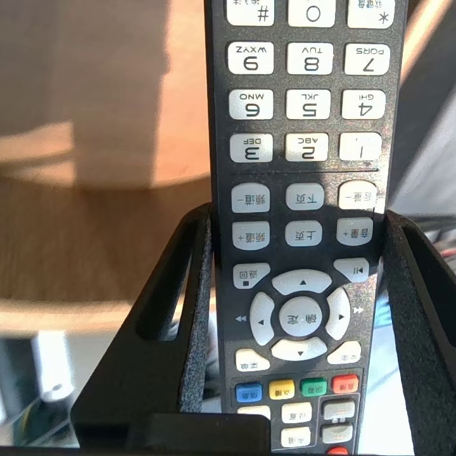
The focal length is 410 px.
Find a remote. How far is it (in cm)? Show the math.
Pixel: (302, 145)
Opposite edges: (213, 227), (382, 227)
Span in pixels = 382 - 213 = 169 px
Actual span ≈ 5.2 cm
Depth = focal length · actual span / span in pixels = 410 · 5.2 / 169 = 12.6 cm
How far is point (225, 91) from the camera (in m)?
0.110
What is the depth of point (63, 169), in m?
0.261
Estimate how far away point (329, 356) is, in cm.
13.8
